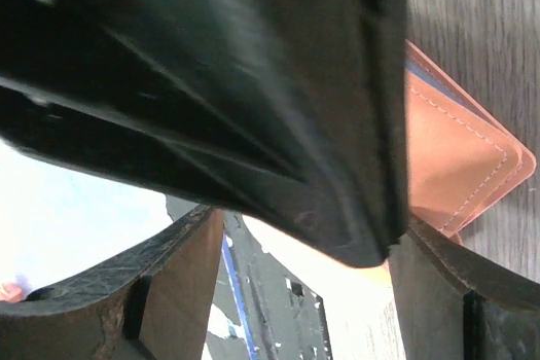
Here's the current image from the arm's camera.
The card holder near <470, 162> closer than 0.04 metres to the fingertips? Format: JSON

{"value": false}

